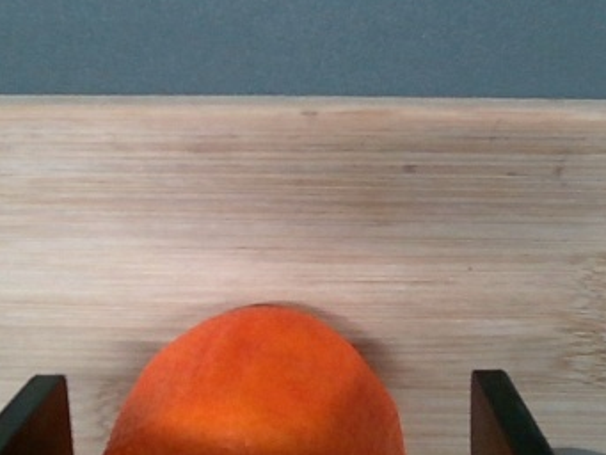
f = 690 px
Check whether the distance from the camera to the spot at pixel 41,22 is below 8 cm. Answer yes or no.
no
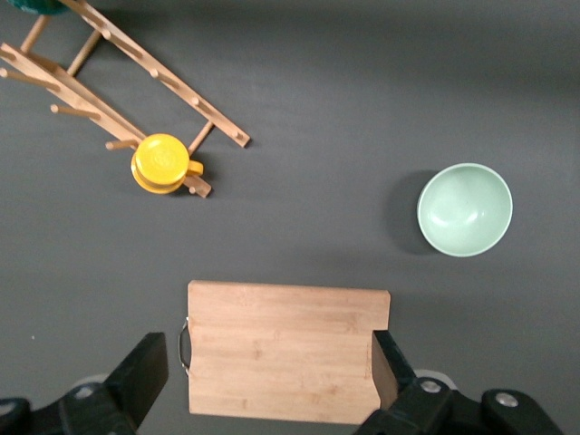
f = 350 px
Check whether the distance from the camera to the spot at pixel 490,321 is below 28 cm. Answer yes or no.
no
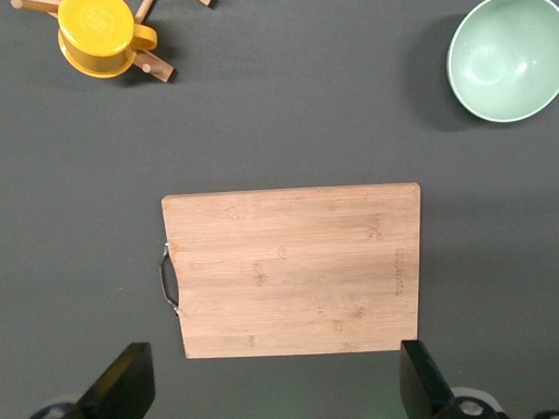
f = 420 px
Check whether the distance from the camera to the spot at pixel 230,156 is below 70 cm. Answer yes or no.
yes
